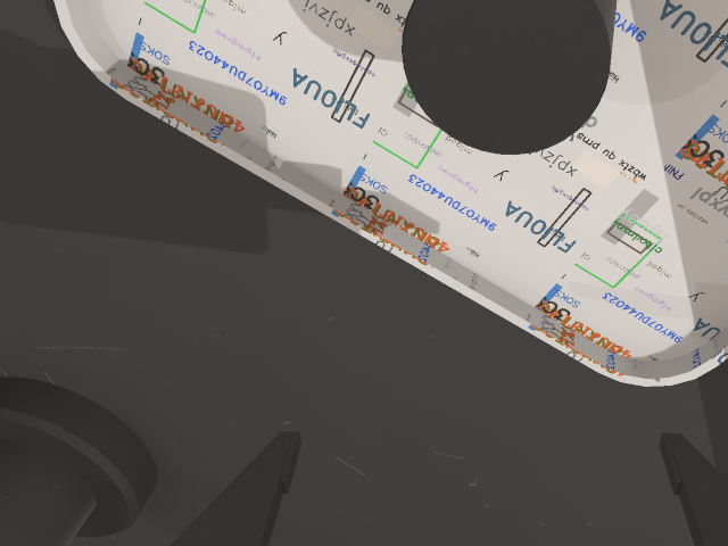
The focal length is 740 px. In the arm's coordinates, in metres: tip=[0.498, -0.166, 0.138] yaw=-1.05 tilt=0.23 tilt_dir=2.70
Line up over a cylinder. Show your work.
Cylinder: pixel (509, 68)
Where the gripper would land: (524, 243)
Gap right in the picture: about -0.001 m
Gap up in the picture: about 0.071 m
Picture right, in the arm's axes = (cos(yaw), sin(yaw)) = (cos(-1.05), sin(-1.05)) = (0.498, -0.867)
Picture up, in the arm's axes = (-sin(yaw), cos(yaw)) = (0.867, 0.498)
Move = gap right * picture right + gap up * picture up = -0.001 * (0.498, -0.867) + 0.071 * (0.867, 0.498) = (0.061, 0.036) m
Goal = tip + move = (0.498, -0.166) + (0.061, 0.036) = (0.559, -0.130) m
Distance to move = sqrt(0.061^2 + 0.036^2) = 0.071 m
Lined up before the move (within 0.02 m)? 0.071 >= 0.02, so no
